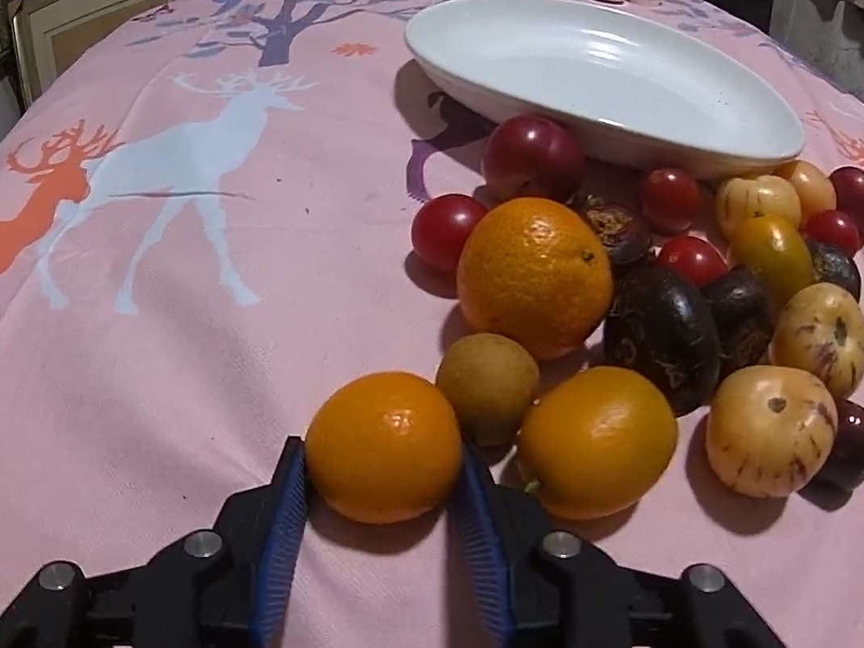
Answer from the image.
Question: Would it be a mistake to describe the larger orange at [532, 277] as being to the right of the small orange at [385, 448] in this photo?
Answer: No

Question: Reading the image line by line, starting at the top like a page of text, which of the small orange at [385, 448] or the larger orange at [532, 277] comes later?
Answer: The small orange

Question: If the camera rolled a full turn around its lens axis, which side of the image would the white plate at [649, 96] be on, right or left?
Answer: Right

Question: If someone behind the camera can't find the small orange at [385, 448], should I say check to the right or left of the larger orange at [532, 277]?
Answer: Left

